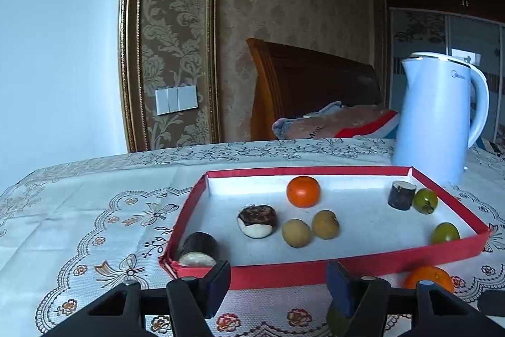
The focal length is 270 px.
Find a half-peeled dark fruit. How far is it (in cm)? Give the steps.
Position in the image: (256, 221)
Edges: (237, 223), (277, 220)
Apparent span = √((277 - 237)² + (223 - 220)²) = 40 px
True span ≈ 4.1 cm
Distance = focal length × true span / apparent span = 270 × 4.1 / 40 = 27.7 cm
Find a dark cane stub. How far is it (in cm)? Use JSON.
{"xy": [401, 195], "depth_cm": 32.0}
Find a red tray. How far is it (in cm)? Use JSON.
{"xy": [281, 274], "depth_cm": 20.2}
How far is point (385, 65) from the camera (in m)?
2.807
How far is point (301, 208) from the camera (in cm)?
33.4
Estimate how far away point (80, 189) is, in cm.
39.8
